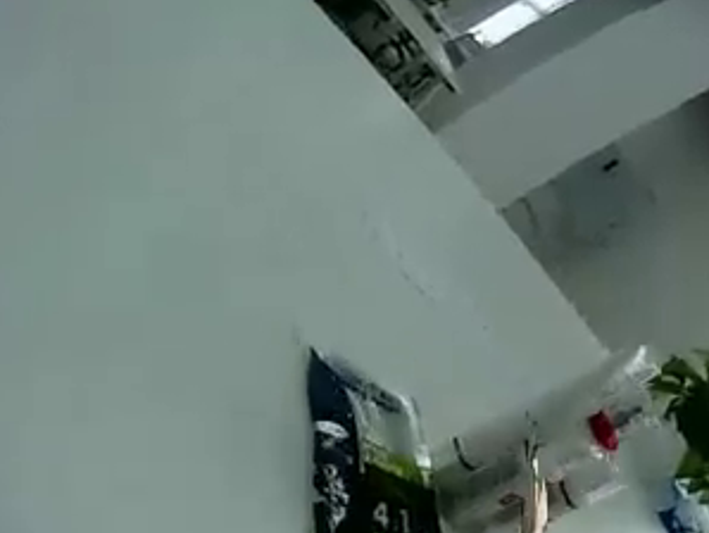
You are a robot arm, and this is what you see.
[request] Depth estimate for the packet at pixel x=360, y=472, please. Tell me briefly.
[reply] About 286 millimetres from the camera.
[request] What's the depth of the table at pixel x=84, y=400 in this frame? Tell me briefly.
[reply] 187 millimetres from the camera.
[request] What's the depth of pixel x=496, y=115 in this frame? Answer in a sentence.
[reply] That's 2658 millimetres.
[request] Are the camera and pixel x=422, y=186 more than 500 millimetres apart?
[reply] yes
[request] How do pixel x=443, y=512 and pixel x=645, y=312 compare, which is closer to the camera? Tell me briefly.
[reply] Pixel x=443, y=512, by the look of it.
[request] i need the depth for pixel x=139, y=241
Tell me briefly.
[reply] About 263 millimetres from the camera.
[request] please estimate depth for pixel x=388, y=405
Tell me briefly.
[reply] 354 millimetres or so.
